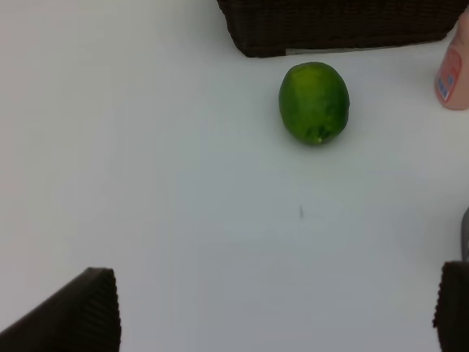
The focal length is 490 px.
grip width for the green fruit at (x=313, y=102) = 6.1 centimetres
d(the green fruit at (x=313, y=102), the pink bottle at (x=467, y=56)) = 13.9 centimetres
